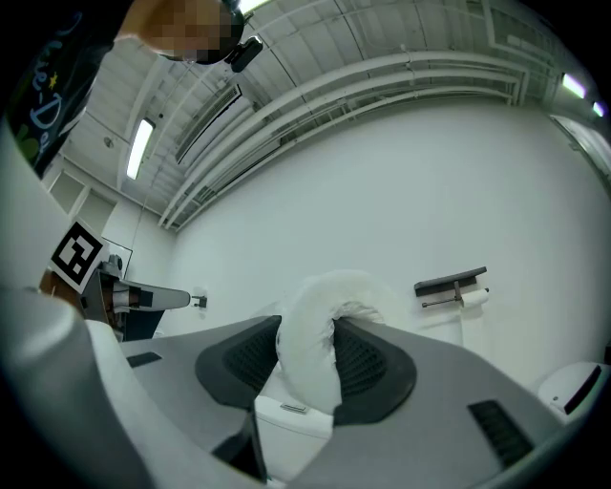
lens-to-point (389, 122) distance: 93.1 cm
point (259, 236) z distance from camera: 107.2 cm
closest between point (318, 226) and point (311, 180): point (318, 226)
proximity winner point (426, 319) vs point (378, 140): point (426, 319)
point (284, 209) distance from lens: 105.9 cm
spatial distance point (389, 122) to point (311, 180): 89.6 cm
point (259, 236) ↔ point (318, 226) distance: 48.8 cm
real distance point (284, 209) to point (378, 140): 91.2 cm
